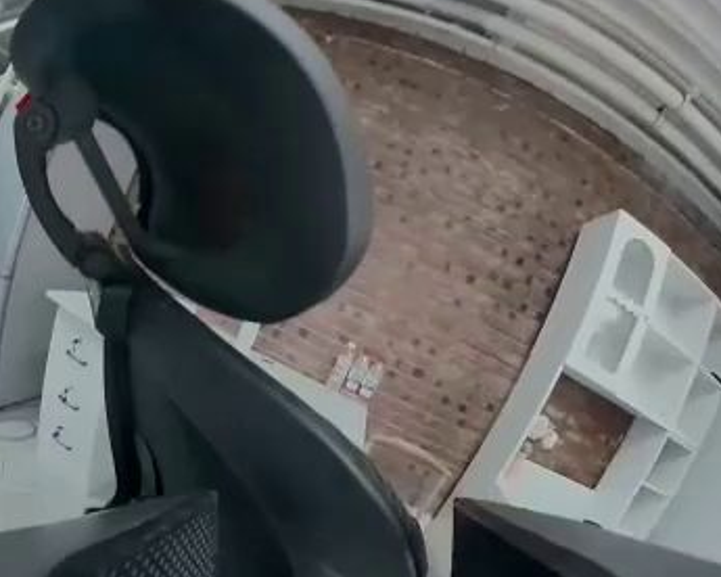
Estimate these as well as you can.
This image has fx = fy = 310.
In the real scene, the point at <586, 197> and the point at <513, 488> are separated by 1.38 metres, point to point.
Of the two, the point at <53, 249> and the point at <552, 143>, the one nearest the camera is the point at <53, 249>.
The point at <396, 245> sits 1.41 metres from the camera.
The picture puts the point at <356, 287> at a depth of 1.40 metres.
